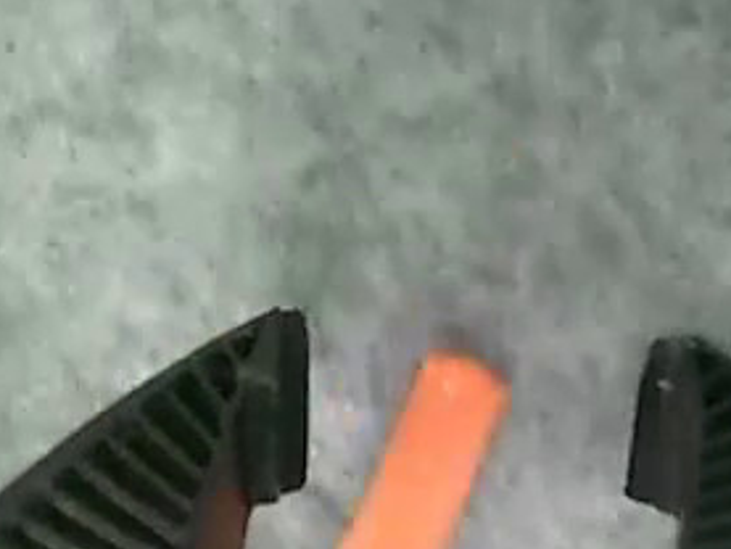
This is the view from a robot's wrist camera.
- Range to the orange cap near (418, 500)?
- 0.121 meters
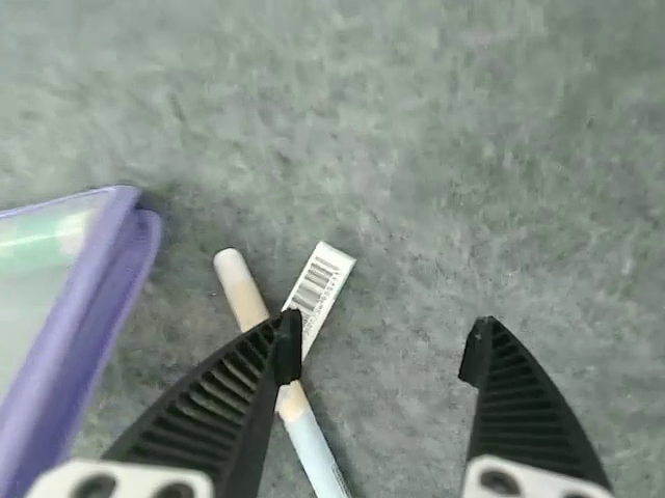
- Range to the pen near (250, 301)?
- 0.188 meters
